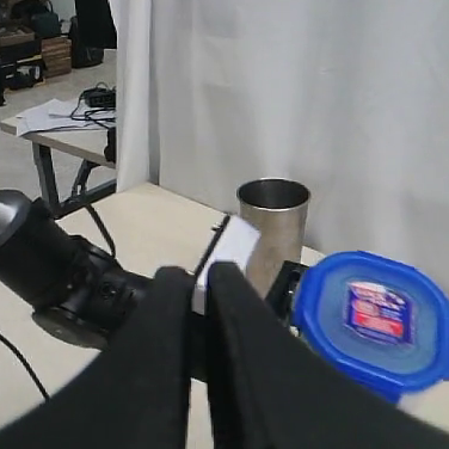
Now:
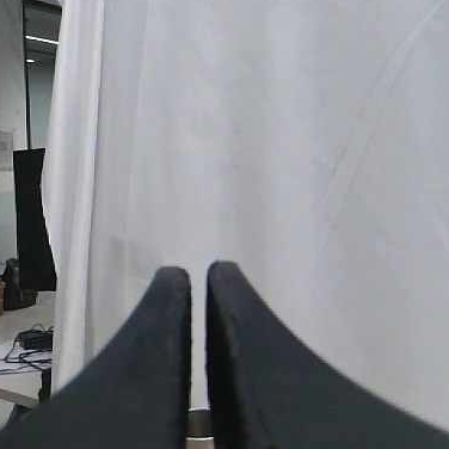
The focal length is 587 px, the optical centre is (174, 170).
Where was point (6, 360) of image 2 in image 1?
[72, 116]
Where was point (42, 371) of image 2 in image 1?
[108, 130]
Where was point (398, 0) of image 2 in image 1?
out of view
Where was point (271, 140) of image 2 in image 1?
out of view
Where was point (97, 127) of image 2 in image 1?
out of view
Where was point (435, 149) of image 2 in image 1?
out of view
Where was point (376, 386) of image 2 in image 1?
out of view
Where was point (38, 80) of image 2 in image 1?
out of view
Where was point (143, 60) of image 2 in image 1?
out of view
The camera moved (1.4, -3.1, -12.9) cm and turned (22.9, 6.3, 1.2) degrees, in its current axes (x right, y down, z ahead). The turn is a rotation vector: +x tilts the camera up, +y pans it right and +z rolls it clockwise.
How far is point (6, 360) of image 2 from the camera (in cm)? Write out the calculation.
Same point in image 1: (72, 116)
Lens distortion: small
Without the rotation = (72, 116) rotated by (-22.9, -6.3, -1.2) degrees = (-2, 362)
Disparity in x = -2 - 6 = -8 px, too small to triangulate
Depth ~ 161.5 cm
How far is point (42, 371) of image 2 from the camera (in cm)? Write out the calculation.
Same point in image 1: (108, 130)
Lens distortion: small
Without the rotation = (108, 130) rotated by (-22.9, -6.3, -1.2) degrees = (37, 376)
Disparity in x = 37 - 42 = -5 px, too small to triangulate
Depth ~ 152.1 cm
